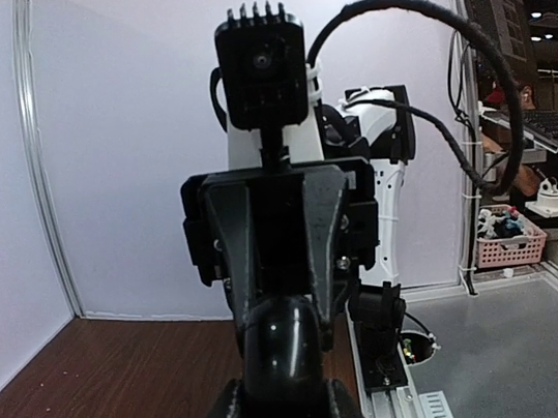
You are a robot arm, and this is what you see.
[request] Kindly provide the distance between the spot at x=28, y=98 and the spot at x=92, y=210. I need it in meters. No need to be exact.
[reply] approx 0.35 meters
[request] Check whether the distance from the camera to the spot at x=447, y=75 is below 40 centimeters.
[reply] no
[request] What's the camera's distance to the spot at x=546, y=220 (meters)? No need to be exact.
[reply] Maybe 1.01 meters.
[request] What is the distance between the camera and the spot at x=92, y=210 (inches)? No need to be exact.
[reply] Its depth is about 31 inches.
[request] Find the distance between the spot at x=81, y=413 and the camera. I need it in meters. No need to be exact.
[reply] The spot at x=81, y=413 sits about 0.46 meters away.
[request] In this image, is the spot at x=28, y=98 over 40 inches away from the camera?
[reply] no
